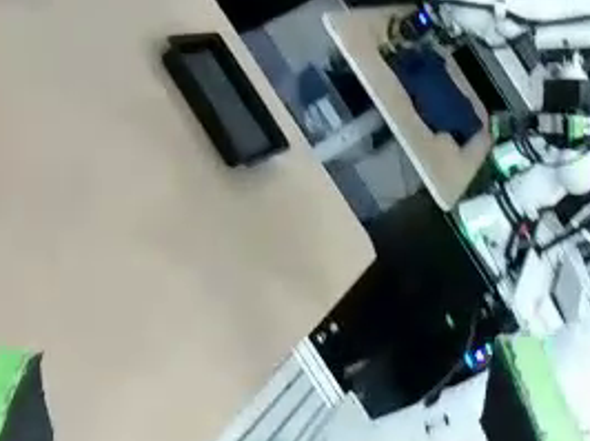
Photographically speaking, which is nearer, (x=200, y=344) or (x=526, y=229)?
(x=200, y=344)

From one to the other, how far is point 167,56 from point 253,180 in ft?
0.62

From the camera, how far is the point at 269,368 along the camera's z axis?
825 millimetres

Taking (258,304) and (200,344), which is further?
(258,304)

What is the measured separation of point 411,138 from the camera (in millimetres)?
2056

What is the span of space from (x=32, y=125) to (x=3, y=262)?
0.16m

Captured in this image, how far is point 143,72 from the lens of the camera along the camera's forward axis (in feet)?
3.01

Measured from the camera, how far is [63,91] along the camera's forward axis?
2.523ft

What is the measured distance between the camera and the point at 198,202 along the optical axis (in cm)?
87.4

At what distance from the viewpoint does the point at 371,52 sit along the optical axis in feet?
7.02

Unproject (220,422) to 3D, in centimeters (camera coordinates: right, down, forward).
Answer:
(-6.7, 18.6, 72.1)

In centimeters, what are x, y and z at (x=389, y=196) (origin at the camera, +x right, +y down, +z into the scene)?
(34.5, -8.7, 293.0)

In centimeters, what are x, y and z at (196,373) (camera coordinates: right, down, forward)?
(-9.0, 14.2, 73.0)

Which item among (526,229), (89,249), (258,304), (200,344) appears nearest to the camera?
(89,249)

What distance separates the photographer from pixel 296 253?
996 mm

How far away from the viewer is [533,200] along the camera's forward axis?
6.687 ft

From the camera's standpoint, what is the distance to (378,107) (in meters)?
2.00

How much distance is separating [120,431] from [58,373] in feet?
0.23

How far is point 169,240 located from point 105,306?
5.59 inches

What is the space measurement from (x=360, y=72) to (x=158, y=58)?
3.637 feet

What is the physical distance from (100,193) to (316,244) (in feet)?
1.25

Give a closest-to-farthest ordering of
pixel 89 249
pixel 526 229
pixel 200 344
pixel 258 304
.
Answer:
pixel 89 249, pixel 200 344, pixel 258 304, pixel 526 229
